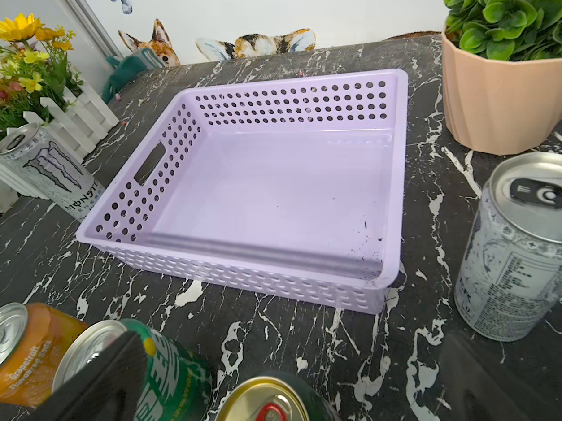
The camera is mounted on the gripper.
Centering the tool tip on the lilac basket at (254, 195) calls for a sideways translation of 5.7 cm left.
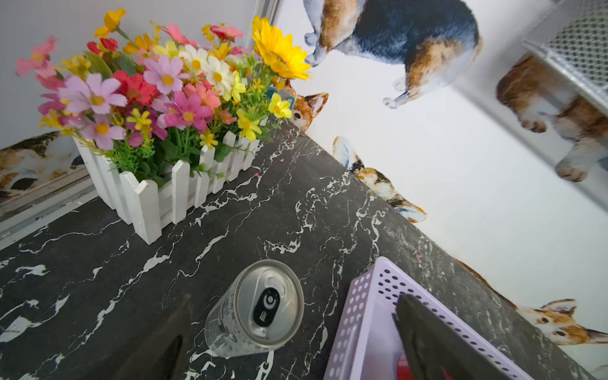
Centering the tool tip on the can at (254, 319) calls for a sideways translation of 2.9 cm left.
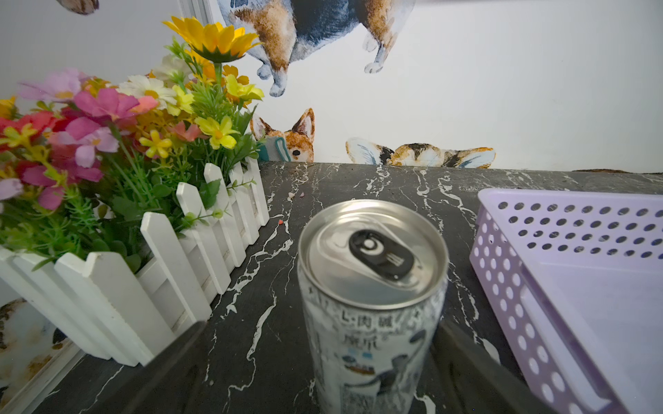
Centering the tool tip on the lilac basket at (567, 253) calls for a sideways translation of 25.4 cm right.
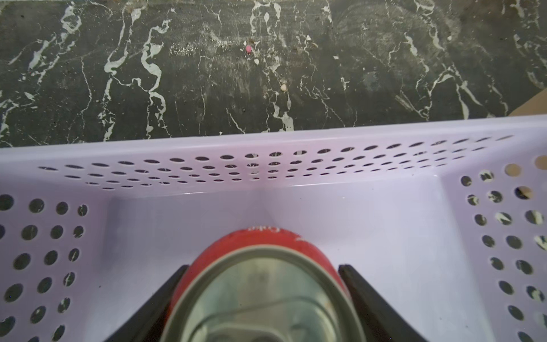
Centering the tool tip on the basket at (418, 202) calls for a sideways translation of 13.9 cm right.
